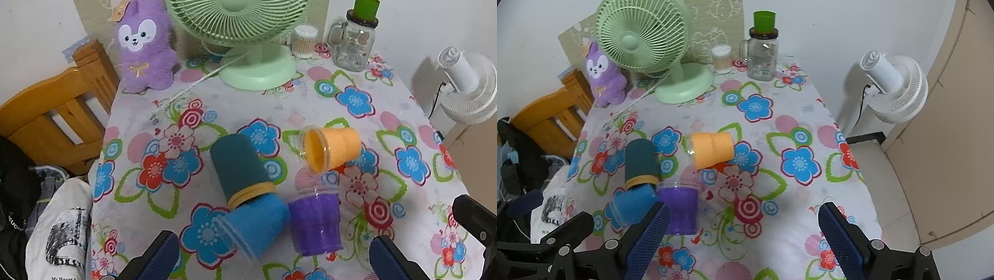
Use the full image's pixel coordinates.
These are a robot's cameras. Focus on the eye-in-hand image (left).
The orange cup at 330,147 — how wide is it in reality in centimeters?
Answer:
I'd estimate 6.1 centimetres.
How far should the jaws open to grab the dark teal cup at 237,166 in centimeters?
Answer:
Looks like 6.2 centimetres.
Camera-wise, the blue cup at 252,224 or the orange cup at 330,147, which is closer?
Answer:
The blue cup is closest.
I'd like to know the distance between the purple cup at 315,224 and the blue cup at 252,224. (in centimeters)
Answer:
I get 7.4 centimetres.
